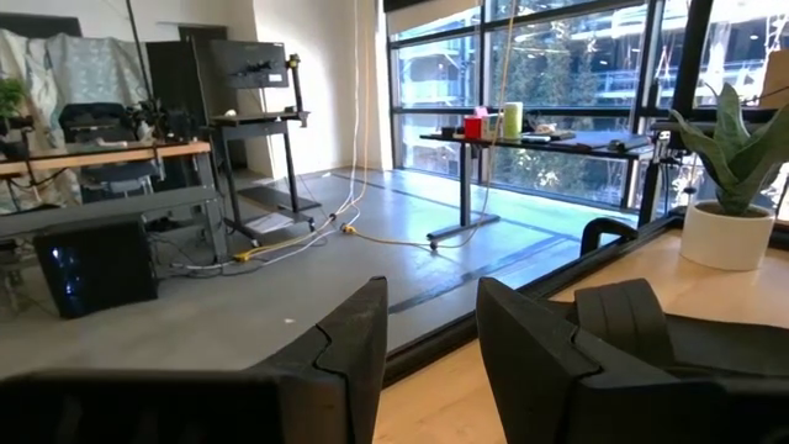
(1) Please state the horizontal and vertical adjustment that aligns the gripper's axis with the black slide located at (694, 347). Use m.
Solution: You'd move 0.250 m to the right and 0.163 m down.
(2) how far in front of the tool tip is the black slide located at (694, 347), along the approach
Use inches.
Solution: 7.7 in.
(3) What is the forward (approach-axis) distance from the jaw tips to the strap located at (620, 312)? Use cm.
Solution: That'd be 21.1 cm.
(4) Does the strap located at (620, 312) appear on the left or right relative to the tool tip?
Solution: I'd say right.
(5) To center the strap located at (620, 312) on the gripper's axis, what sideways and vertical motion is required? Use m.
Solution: Aligning the claw with the strap located at (620, 312) in the tool frame takes 0.187 m to the right and 0.137 m down.
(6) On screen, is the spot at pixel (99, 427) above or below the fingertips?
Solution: In the picture, the spot at pixel (99, 427) is below the fingertips.
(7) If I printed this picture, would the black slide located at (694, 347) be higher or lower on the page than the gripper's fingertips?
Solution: In the picture, the black slide located at (694, 347) appears lower than the gripper's fingertips.
